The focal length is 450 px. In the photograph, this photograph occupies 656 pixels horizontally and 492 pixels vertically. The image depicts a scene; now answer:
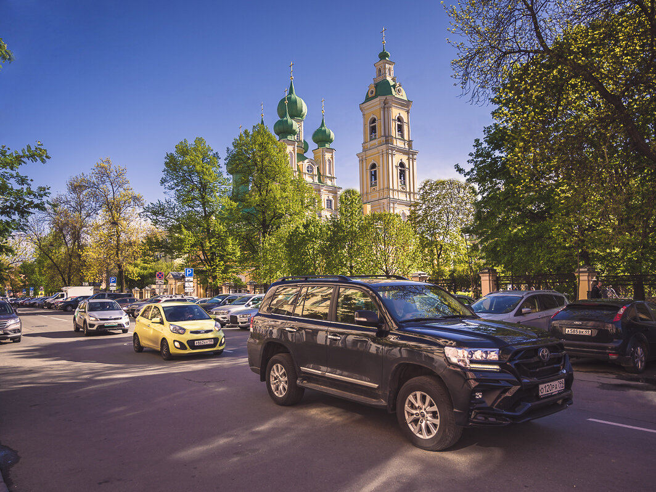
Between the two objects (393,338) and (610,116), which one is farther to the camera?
(610,116)

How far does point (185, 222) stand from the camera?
37.8 metres

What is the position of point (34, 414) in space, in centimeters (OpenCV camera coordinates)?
(-455, 261, 695)

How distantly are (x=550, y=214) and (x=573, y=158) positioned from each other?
10.7 meters

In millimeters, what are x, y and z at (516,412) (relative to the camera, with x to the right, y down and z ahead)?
(1933, 1706, 4633)

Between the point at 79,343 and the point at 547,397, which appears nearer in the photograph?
the point at 547,397

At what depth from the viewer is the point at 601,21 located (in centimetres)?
1303

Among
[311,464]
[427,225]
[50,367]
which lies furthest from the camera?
[427,225]

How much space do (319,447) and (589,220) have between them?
578 inches

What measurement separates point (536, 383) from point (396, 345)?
153 centimetres

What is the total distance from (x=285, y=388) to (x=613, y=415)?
4.67 meters

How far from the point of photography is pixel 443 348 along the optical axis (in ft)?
16.1

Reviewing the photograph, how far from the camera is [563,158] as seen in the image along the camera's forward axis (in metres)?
13.8

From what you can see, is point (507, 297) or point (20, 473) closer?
point (20, 473)

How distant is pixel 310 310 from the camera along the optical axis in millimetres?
6799

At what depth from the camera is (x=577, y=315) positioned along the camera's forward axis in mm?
10048

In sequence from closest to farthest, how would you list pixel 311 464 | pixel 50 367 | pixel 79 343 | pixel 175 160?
pixel 311 464, pixel 50 367, pixel 79 343, pixel 175 160

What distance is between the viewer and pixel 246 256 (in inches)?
1518

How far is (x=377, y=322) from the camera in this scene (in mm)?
5484

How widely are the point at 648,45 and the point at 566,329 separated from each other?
918 cm

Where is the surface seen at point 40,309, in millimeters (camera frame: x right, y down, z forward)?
(-34240, 7590, 53331)

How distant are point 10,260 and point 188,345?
65.2 m

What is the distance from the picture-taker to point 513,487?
13.1 ft
